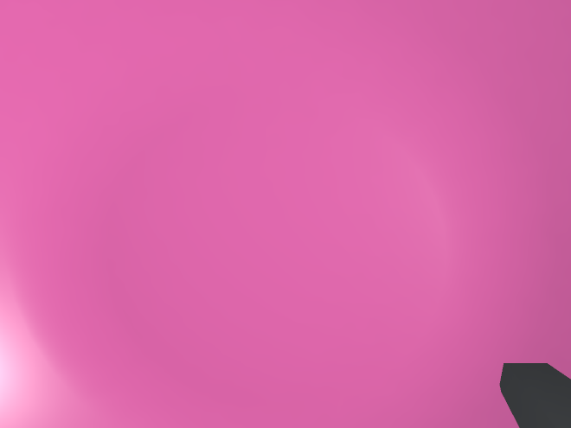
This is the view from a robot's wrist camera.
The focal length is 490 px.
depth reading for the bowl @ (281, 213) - 9.8 cm
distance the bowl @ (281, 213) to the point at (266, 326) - 2.7 cm
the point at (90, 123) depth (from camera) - 9.4 cm
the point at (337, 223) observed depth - 9.8 cm
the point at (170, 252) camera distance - 10.2 cm
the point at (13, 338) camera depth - 10.4 cm
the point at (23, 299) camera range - 10.4 cm
